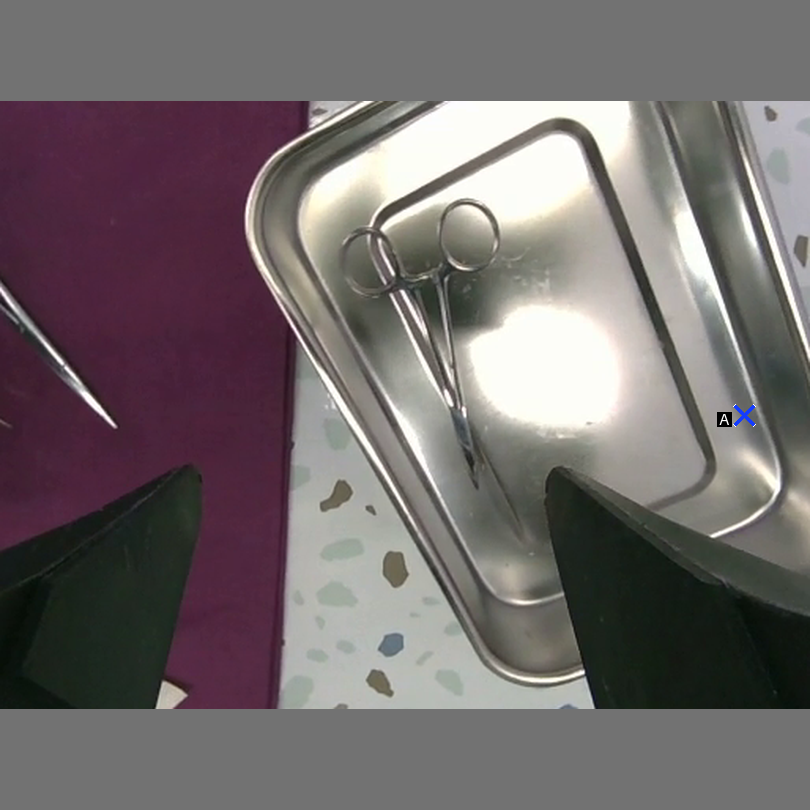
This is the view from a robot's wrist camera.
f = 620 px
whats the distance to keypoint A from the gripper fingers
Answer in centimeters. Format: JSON {"result_cm": 19.5}
